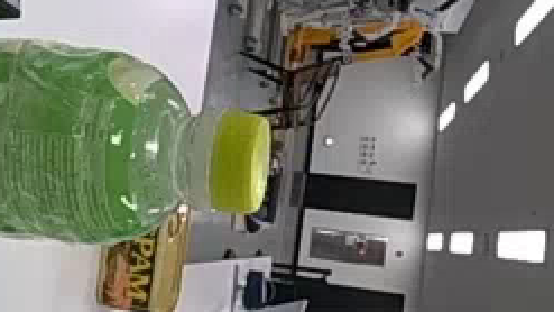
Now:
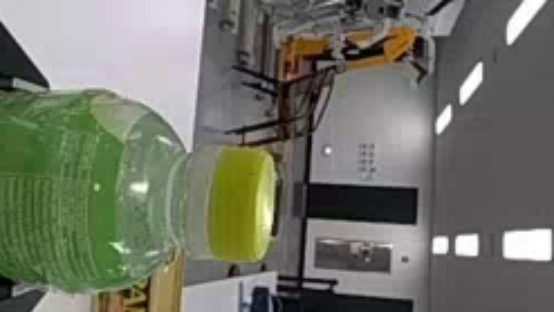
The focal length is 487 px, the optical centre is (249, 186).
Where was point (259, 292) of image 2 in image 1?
[253, 276]
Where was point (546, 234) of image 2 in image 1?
[540, 236]
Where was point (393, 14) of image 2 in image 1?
[403, 8]
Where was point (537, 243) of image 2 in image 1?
[530, 244]
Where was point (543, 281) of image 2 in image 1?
[535, 282]
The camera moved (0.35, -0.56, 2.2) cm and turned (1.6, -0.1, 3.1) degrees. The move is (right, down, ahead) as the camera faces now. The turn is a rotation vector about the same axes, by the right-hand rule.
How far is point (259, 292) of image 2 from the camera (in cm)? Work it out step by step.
In image 1: (253, 276)
Lens distortion: small
Corrected for the turn = (253, 276) rotated by (-1.6, 0.1, -3.1) degrees = (259, 290)
Shift in y = 290 - 292 = -2 px, too small to triangulate
Depth ≈ 154.9 cm
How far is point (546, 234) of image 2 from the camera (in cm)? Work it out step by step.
In image 1: (540, 236)
Lens distortion: small
Corrected for the turn = (540, 236) rotated by (-1.6, 0.1, -3.1) degrees = (545, 234)
Shift in x = 545 - 546 = -1 px, too small to triangulate
Depth ≈ 443.2 cm
